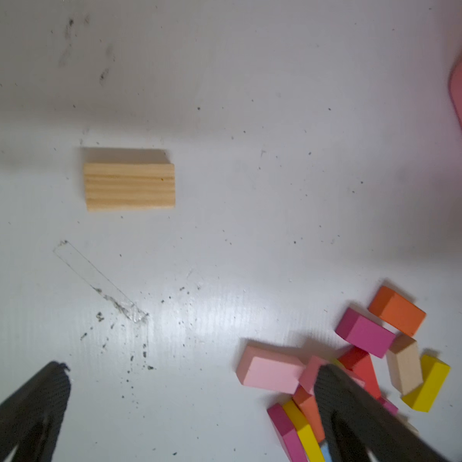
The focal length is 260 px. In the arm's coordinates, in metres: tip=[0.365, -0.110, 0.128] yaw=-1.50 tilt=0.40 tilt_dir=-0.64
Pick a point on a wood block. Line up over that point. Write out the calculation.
Wood block: pixel (121, 186)
Spot straight below the gripper: (155, 272)
Offset right in the picture ≈ -0.023 m
Offset up in the picture ≈ 0.064 m
Picture right, in the arm's axes = (cos(yaw), sin(yaw)) = (cos(-1.50), sin(-1.50)) = (0.071, -0.997)
Picture up, in the arm's axes = (-sin(yaw), cos(yaw)) = (0.997, 0.071)
Move = offset right * picture right + offset up * picture up = -0.023 * (0.071, -0.997) + 0.064 * (0.997, 0.071) = (0.062, 0.027) m
New position = tip + move = (0.365, -0.110) + (0.062, 0.027) = (0.427, -0.083) m
Length of the move = sqrt(0.062^2 + 0.027^2) = 0.068 m
Lined up before moving (within 0.02 m)? 0.068 >= 0.02, so no
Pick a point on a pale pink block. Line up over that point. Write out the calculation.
Pale pink block: pixel (268, 369)
Spot straight below the gripper: (155, 272)
Offset right in the picture ≈ 0.099 m
Offset up in the picture ≈ -0.093 m
Picture right, in the arm's axes = (cos(yaw), sin(yaw)) = (cos(-1.50), sin(-1.50)) = (0.071, -0.997)
Picture up, in the arm's axes = (-sin(yaw), cos(yaw)) = (0.997, 0.071)
Move = offset right * picture right + offset up * picture up = 0.099 * (0.071, -0.997) + (-0.093) * (0.997, 0.071) = (-0.086, -0.105) m
New position = tip + move = (0.365, -0.110) + (-0.086, -0.105) = (0.279, -0.215) m
Length of the move = sqrt((-0.086)^2 + (-0.105)^2) = 0.136 m
Lined up before moving (within 0.02 m)? 0.136 >= 0.02, so no
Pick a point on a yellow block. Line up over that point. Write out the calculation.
Yellow block: pixel (422, 398)
Spot straight below the gripper: (155, 272)
Offset right in the picture ≈ 0.304 m
Offset up in the picture ≈ -0.170 m
Picture right, in the arm's axes = (cos(yaw), sin(yaw)) = (cos(-1.50), sin(-1.50)) = (0.071, -0.997)
Picture up, in the arm's axes = (-sin(yaw), cos(yaw)) = (0.997, 0.071)
Move = offset right * picture right + offset up * picture up = 0.304 * (0.071, -0.997) + (-0.170) * (0.997, 0.071) = (-0.148, -0.315) m
New position = tip + move = (0.365, -0.110) + (-0.148, -0.315) = (0.217, -0.425) m
Length of the move = sqrt((-0.148)^2 + (-0.315)^2) = 0.348 m
Lined up before moving (within 0.02 m)? 0.348 >= 0.02, so no
